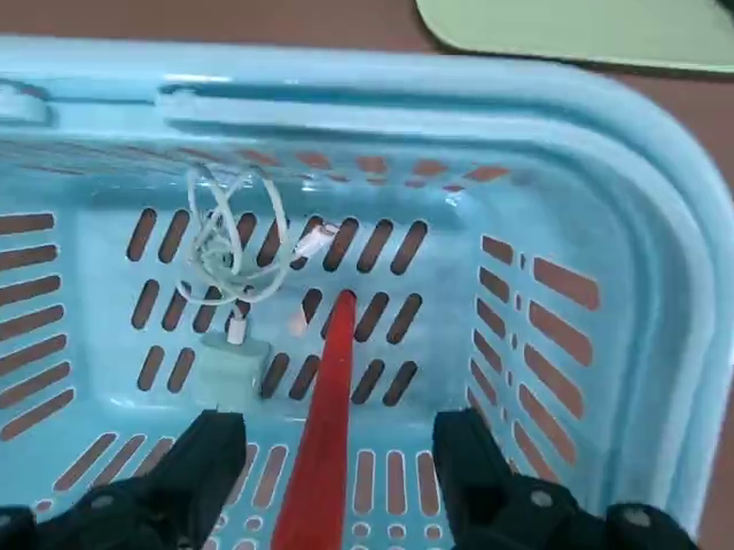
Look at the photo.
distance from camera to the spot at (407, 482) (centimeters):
27.1
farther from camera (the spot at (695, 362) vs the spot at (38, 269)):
spot at (38, 269)
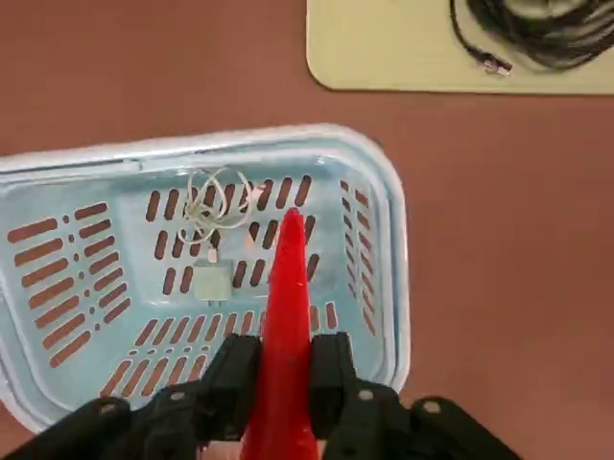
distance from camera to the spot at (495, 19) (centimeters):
37.0
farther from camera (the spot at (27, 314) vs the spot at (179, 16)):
spot at (179, 16)
